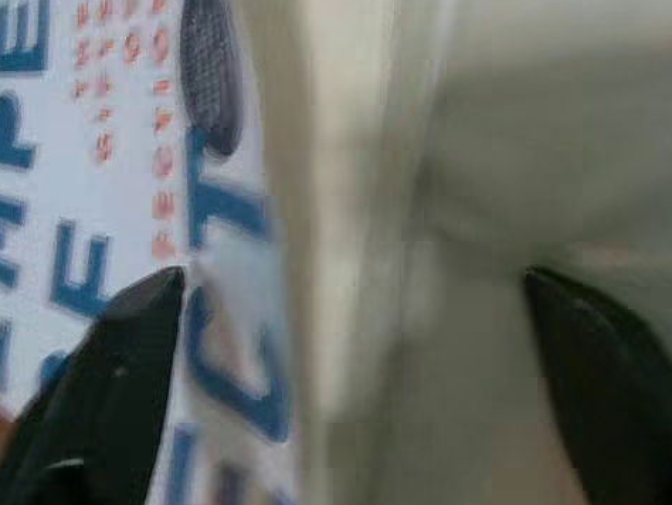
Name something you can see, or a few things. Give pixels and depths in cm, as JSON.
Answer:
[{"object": "close book", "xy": [111, 231], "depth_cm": 13.9}]

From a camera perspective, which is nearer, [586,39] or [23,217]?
[586,39]

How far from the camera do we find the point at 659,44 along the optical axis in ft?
0.292

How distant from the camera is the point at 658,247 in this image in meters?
0.093

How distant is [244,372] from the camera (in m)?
0.109

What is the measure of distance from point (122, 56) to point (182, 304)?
65mm

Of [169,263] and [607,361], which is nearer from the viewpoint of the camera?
[607,361]

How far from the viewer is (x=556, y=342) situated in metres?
0.092

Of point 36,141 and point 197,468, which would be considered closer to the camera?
point 197,468

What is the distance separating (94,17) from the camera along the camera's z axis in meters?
0.139

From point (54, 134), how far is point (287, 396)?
3.91 inches

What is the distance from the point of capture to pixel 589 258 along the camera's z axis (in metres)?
0.100

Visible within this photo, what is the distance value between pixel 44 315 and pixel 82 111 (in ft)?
0.180

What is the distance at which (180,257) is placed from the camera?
0.117 meters

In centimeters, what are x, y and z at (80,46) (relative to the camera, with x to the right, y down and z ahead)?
(-6.7, -5.4, 14.4)

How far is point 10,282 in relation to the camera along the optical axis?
16.4 centimetres

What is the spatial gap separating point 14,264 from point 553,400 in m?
0.146

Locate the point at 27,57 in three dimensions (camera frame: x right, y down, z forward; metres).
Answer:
(-0.091, -0.058, 0.163)
